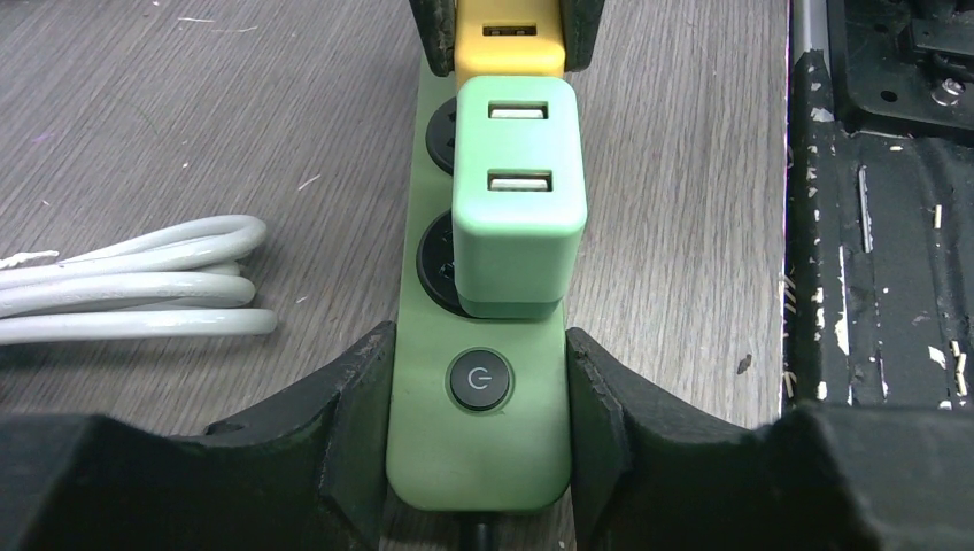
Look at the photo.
Trimming the image upward from its lower edge, which of the teal USB plug at (518,169) or the black power button at (478,372) is the last to be trimmed off?
the teal USB plug
If the image is revealed gradually from the bottom up, which of the teal USB plug at (518,169) or the black power button at (478,372) appears last?
the teal USB plug
